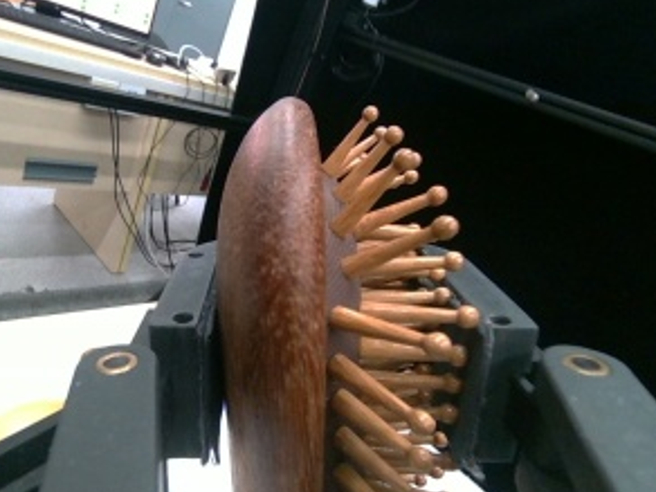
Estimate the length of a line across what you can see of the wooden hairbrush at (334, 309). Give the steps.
Actual span ≈ 4.4 cm
Edges: (221, 311), (475, 308)
Span in the image = √((475 − 221)² + (311 − 308)²) = 254 px
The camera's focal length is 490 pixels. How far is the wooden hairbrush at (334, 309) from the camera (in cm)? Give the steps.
Depth = focal length × actual span ÷ span in the image = 490 × 4.4 ÷ 254 = 8.5 cm
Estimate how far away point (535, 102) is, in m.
1.008
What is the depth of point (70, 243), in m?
1.825
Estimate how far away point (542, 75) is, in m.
1.034
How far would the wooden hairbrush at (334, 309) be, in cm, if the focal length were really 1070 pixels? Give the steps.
Depth = focal length × actual span ÷ span in the image = 1070 × 4.4 ÷ 254 = 18.5 cm
